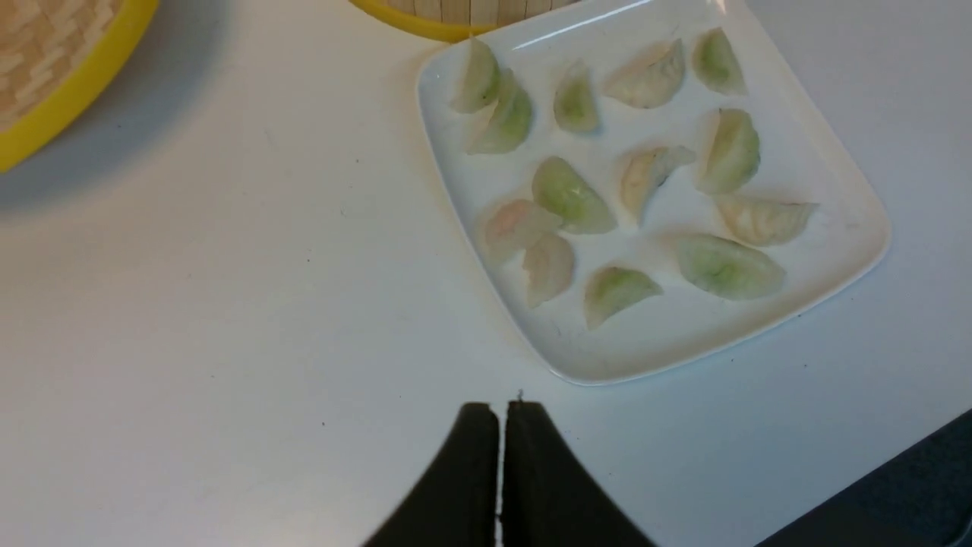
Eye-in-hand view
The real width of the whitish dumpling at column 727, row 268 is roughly 3.2 cm.
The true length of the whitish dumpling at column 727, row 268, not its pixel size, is 6.4 cm.
